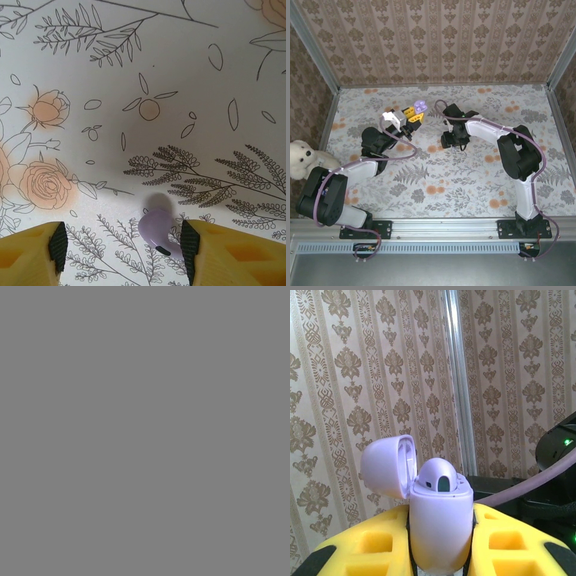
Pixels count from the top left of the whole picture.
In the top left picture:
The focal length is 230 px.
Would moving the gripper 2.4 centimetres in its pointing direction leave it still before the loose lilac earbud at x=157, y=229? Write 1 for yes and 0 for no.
0

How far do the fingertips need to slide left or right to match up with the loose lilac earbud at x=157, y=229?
Best guess: 15 millimetres to the right.

